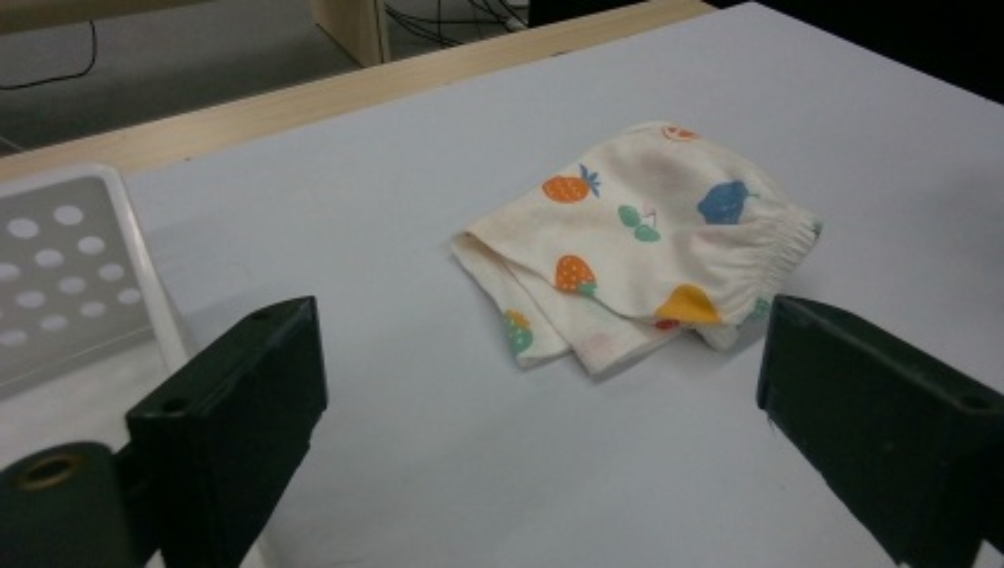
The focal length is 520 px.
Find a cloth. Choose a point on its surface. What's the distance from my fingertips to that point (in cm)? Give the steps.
Where the fingertips would meet: pixel (545, 318), depth ≈ 11.4 cm
Cloth: pixel (657, 240), depth ≈ 29.0 cm
Ahead = object depth - fingertip depth = 29.0 - 11.4 = 17.6 cm
Right of the fingertips ≈ 7.8 cm
Down from the fingertips ≈ -3.2 cm
Distance = √(ahead² + right² + down²) = √(17.6² + 7.8² + (-3.2)²) = 19.5 cm
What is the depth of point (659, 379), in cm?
25.1
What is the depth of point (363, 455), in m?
0.217
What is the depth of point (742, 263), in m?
0.251
